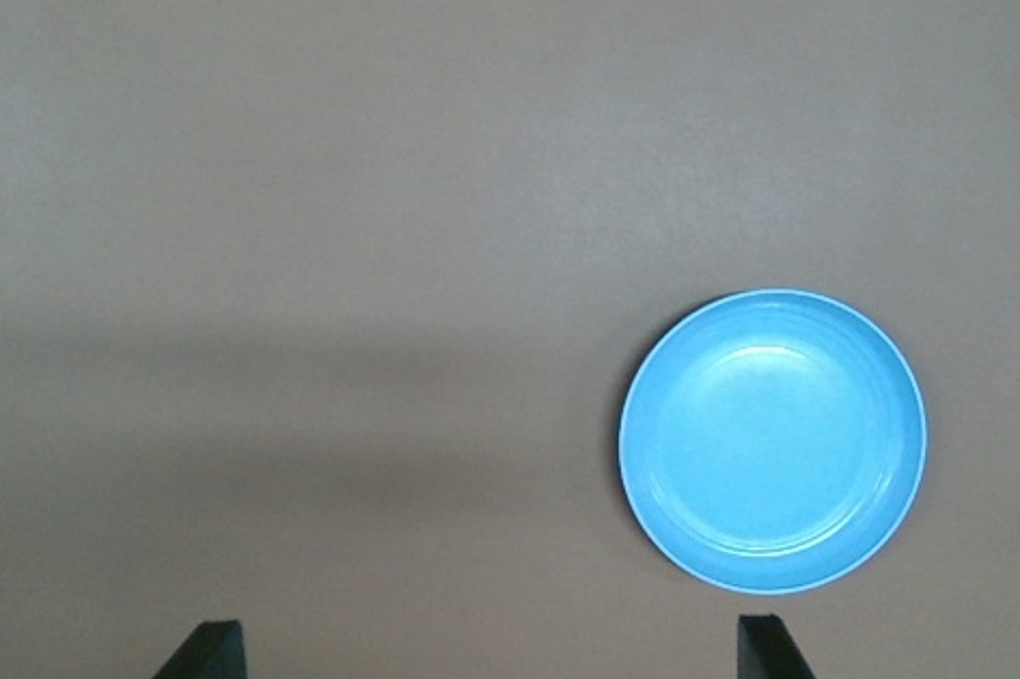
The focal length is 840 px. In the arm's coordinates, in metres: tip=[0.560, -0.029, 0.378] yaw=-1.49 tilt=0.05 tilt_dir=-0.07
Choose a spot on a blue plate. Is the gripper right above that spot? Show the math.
Blue plate: at (770, 419)
Spot straight below the gripper: (522, 375)
Gap right in the picture ≈ 0.162 m
Gap up in the picture ≈ -0.030 m
Picture right, in the arm's axes = (cos(yaw), sin(yaw)) = (cos(-1.49), sin(-1.49)) = (0.081, -0.997)
Picture up, in the arm's axes = (-sin(yaw), cos(yaw)) = (0.997, 0.081)
Move = gap right × picture right + gap up × picture up = 0.162 × (0.081, -0.997) + (-0.030) × (0.997, 0.081) = (-0.017, -0.164) m
Goal = tip + move = (0.560, -0.029) + (-0.017, -0.164) = (0.543, -0.193) m
Distance to move = √((-0.017)² + (-0.164)²) = 0.165 m
Lined up (within 0.02 m)? 0.165 ≥ 0.02, so no
